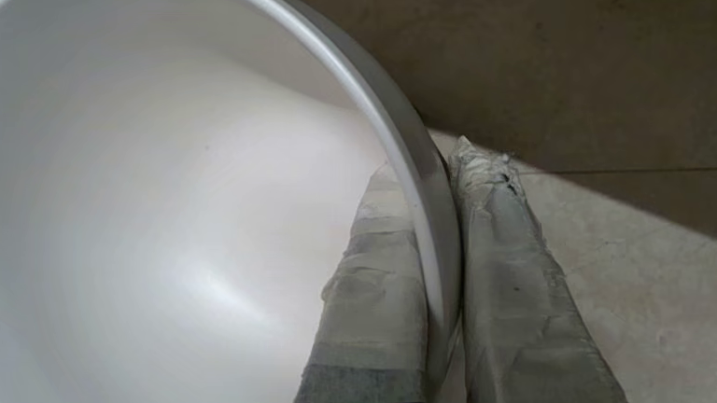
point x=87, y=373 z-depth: 15.7 cm
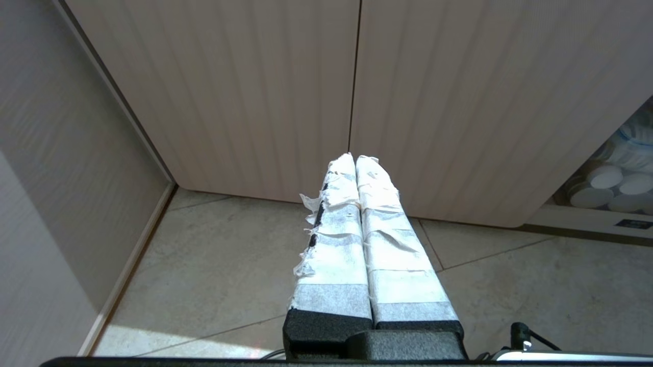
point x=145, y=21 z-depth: 47.5 cm
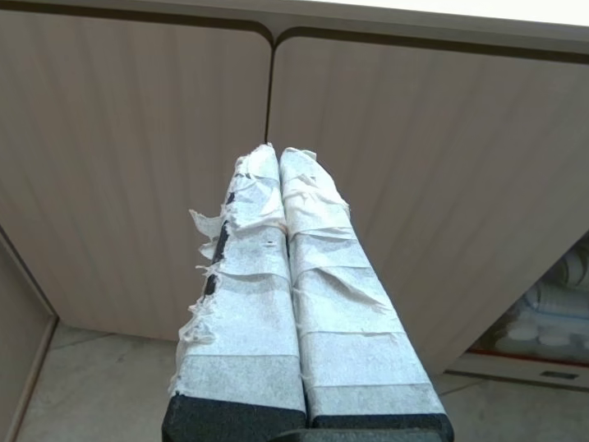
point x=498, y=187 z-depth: 65.8 cm
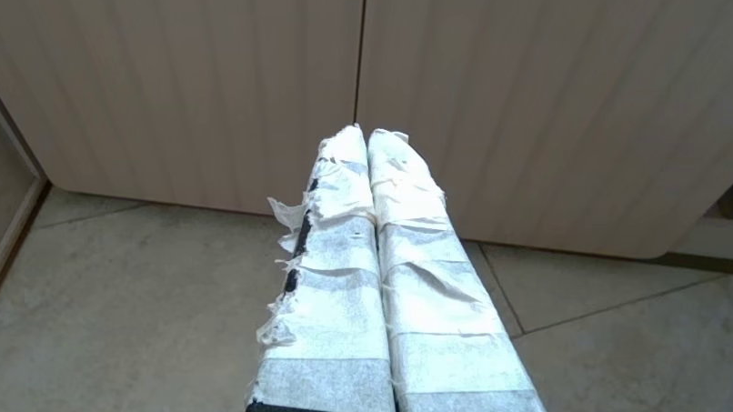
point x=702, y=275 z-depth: 88.2 cm
